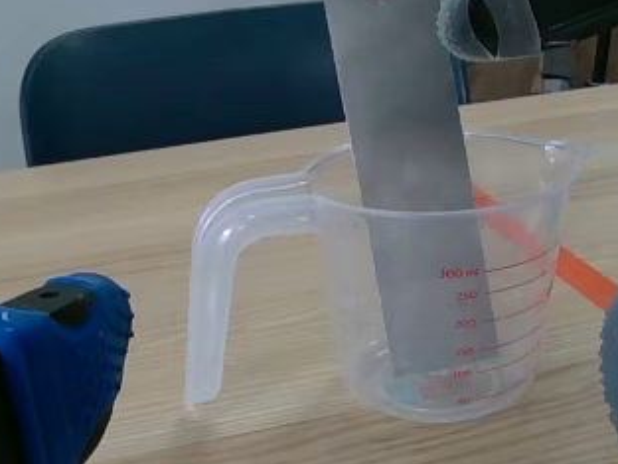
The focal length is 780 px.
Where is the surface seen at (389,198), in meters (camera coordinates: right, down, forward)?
(0.031, -0.012, 0.300)

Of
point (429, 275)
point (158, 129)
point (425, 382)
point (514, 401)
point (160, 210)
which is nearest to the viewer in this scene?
point (429, 275)

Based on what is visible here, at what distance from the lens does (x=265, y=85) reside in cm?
78.3

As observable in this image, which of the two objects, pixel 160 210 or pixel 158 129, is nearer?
pixel 160 210

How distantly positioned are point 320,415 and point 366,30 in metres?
0.14

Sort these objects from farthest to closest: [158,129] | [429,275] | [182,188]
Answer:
[158,129] > [182,188] > [429,275]

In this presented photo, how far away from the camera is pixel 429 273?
0.23m

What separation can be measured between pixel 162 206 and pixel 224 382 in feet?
0.72

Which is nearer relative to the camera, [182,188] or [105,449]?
[105,449]

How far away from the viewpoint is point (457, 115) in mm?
305

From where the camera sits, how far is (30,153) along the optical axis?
0.71 meters

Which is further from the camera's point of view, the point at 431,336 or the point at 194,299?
the point at 194,299

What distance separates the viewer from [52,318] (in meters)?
0.10

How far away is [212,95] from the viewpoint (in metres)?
0.77

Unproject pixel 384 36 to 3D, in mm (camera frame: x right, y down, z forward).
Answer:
(28, -73, 302)

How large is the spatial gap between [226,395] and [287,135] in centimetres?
36.9

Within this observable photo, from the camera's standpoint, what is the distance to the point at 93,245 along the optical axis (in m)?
0.45

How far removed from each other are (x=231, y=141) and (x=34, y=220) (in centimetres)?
18.8

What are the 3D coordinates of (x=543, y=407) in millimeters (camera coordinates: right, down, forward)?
(86, 64, 279)

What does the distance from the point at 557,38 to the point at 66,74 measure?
594 mm

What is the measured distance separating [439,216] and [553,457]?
9.5 cm

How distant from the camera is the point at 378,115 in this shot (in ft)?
0.99

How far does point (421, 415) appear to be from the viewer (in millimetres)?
265
